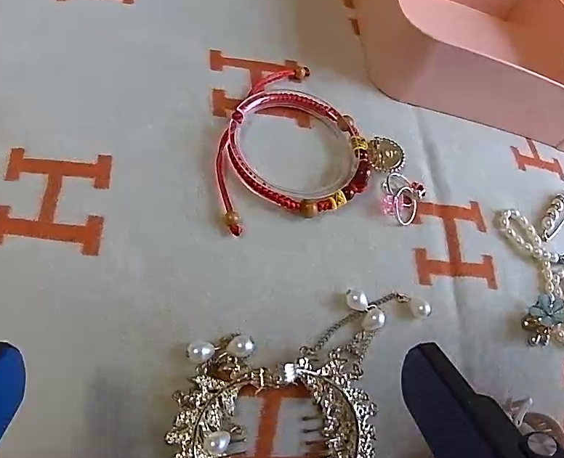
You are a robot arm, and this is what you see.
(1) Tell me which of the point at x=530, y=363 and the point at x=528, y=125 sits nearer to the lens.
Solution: point at x=530, y=363
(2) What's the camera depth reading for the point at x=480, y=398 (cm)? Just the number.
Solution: 8.7
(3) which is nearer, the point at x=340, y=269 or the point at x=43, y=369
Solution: point at x=43, y=369
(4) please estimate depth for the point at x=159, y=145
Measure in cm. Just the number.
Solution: 18.1
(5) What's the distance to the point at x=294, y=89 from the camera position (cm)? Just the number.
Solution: 21.2
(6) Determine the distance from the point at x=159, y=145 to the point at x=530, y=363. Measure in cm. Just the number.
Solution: 19.7
